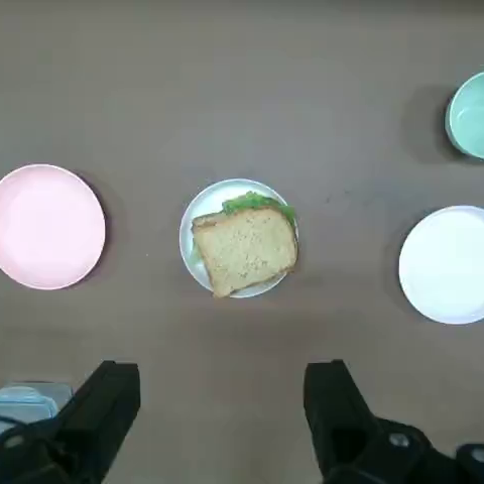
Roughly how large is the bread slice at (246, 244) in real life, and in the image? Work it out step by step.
Physical size ≈ 13.8 cm
Edge pixels: (204, 260), (293, 228)
Apparent size = √((293 − 204)² + (260 − 228)²) = 95 px
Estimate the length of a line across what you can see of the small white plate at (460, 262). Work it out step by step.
Physical size ≈ 18.3 cm
Edge pixels: (459, 206), (459, 324)
Apparent size = 324 − 206 = 118 px
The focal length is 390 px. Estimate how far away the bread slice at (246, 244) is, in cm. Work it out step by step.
Depth = focal length × physical size ÷ apparent size = 390 × 13.8 ÷ 95 = 56.7 cm
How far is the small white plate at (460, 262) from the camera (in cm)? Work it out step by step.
Depth = focal length × physical size ÷ apparent size = 390 × 18.3 ÷ 118 = 60.5 cm
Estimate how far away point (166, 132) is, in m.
0.615
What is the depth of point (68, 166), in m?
0.629
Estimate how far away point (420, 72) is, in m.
0.585
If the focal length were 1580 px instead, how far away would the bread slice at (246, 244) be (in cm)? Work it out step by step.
Depth = focal length × physical size ÷ apparent size = 1580 × 13.8 ÷ 95 = 229.5 cm
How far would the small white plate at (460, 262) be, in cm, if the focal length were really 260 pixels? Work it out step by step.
Depth = focal length × physical size ÷ apparent size = 260 × 18.3 ÷ 118 = 40.3 cm
